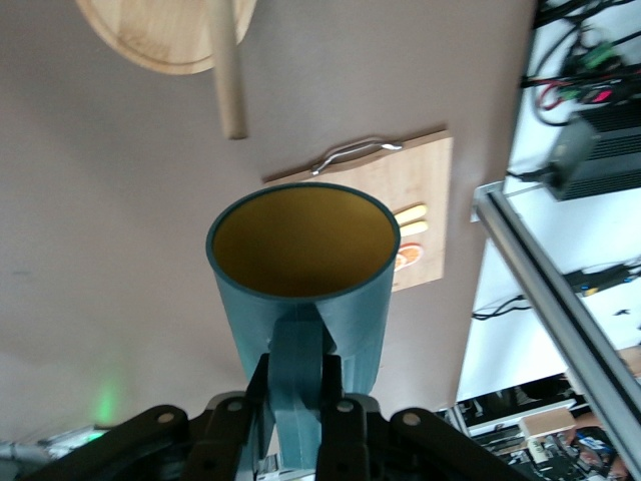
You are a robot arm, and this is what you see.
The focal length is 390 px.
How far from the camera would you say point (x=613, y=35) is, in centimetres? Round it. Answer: around 44 centimetres
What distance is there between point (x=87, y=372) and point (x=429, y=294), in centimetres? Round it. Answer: around 71 centimetres
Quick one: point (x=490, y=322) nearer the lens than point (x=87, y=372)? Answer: no
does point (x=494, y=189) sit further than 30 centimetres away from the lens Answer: yes
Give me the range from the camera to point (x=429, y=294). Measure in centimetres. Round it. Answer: around 80 centimetres
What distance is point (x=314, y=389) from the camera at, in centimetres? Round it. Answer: around 13 centimetres
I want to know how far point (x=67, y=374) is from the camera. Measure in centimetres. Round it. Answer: around 76 centimetres
